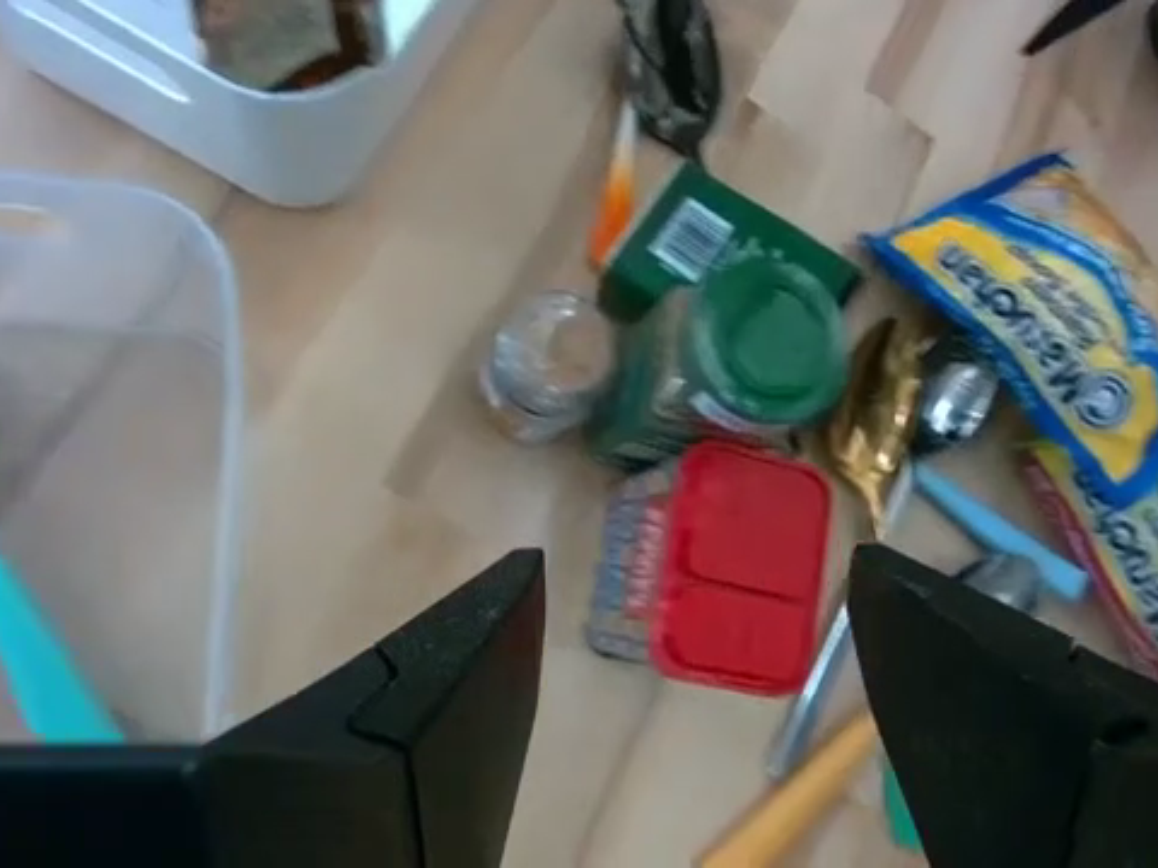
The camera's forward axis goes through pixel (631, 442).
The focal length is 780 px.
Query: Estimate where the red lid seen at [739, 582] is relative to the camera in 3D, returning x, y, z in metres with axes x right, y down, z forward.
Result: (0.029, 0.038, 0.210)
